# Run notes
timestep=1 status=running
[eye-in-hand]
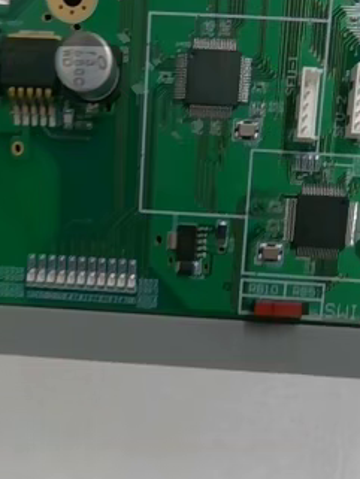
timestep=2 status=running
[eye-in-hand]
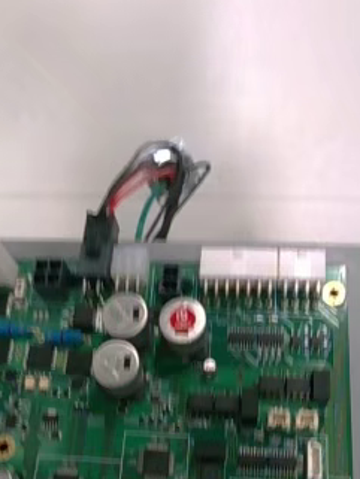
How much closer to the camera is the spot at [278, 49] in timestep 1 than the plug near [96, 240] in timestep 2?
0.129 meters

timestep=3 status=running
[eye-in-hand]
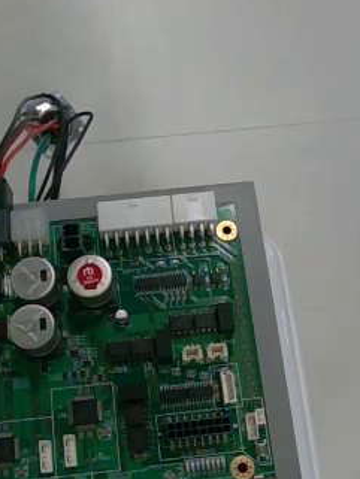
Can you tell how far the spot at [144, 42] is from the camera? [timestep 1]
approx. 0.115 meters

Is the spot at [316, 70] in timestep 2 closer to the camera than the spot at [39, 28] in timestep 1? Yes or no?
no

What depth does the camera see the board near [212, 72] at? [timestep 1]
approx. 0.114 meters

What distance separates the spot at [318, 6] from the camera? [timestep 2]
approx. 0.535 meters

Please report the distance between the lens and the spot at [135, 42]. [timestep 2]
approx. 0.531 meters

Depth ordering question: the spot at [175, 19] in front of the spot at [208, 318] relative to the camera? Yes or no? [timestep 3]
no

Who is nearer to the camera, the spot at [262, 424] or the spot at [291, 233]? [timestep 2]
the spot at [262, 424]

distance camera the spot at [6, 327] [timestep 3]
approx. 0.238 meters

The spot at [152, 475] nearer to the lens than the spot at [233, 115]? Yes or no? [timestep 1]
no

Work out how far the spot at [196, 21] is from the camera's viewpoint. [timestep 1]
approx. 0.115 meters

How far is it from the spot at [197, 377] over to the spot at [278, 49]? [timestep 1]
approx. 0.172 meters

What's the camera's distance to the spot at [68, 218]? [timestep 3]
approx. 0.257 meters

